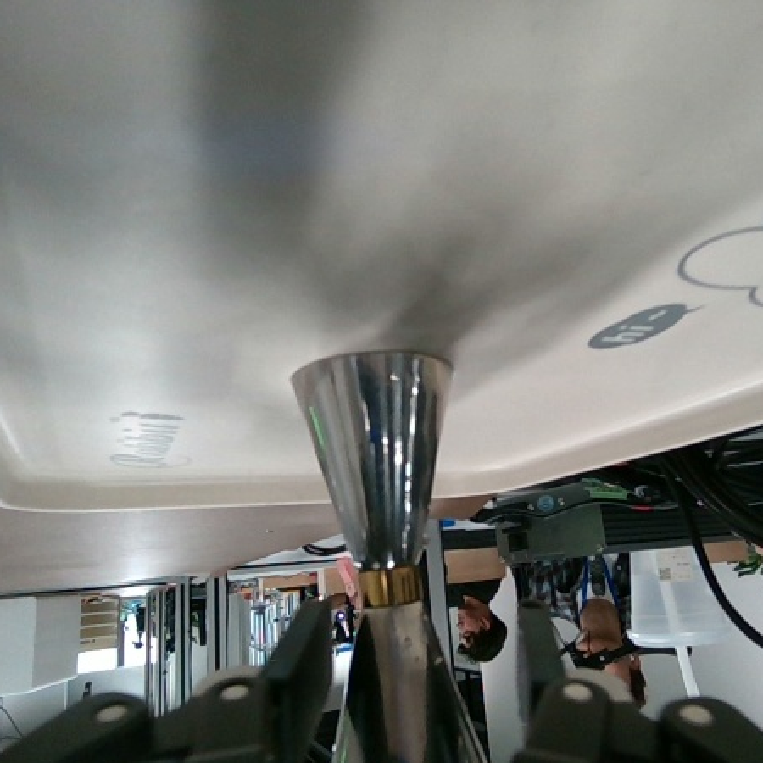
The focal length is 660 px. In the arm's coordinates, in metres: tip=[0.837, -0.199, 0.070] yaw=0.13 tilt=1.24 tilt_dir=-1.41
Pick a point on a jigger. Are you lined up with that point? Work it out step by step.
Jigger: pixel (407, 750)
Spot straight below the gripper: (413, 573)
Error right in the image ~ -0.002 m
Error up in the image ~ 0.030 m, ignoring height (the point only appears below the landing spot because of the viewpoint)
Image right, in the arm's axes = (cos(yaw), sin(yaw)) = (cos(0.13), sin(0.13)) = (0.992, 0.130)
Image up, in the arm's axes = (-sin(yaw), cos(yaw)) = (-0.130, 0.992)
Move = error right * image right + error up * image up = -0.002 * (0.992, 0.130) + 0.030 * (-0.130, 0.992) = (-0.006, 0.029) m
New position = tip + move = (0.837, -0.199) + (-0.006, 0.029) = (0.831, -0.170) m
Distance to move = sqrt((-0.006)**2 + 0.029**2) = 0.030 m
Lined up (within 0.02 m)? 0.030 >= 0.02, so no
